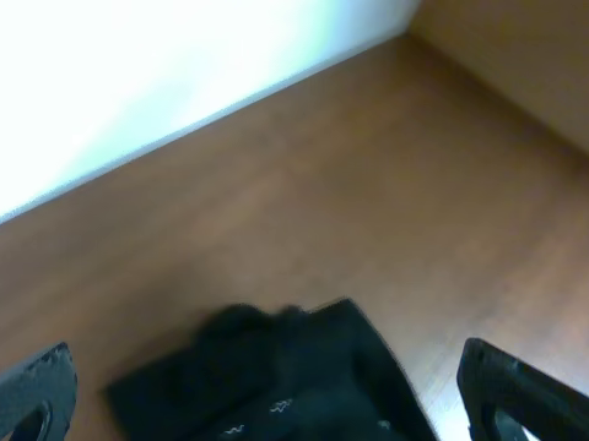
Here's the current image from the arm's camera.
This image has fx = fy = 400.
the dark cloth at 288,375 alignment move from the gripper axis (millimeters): right 16 / down 181
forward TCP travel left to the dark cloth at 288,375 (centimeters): 16.3
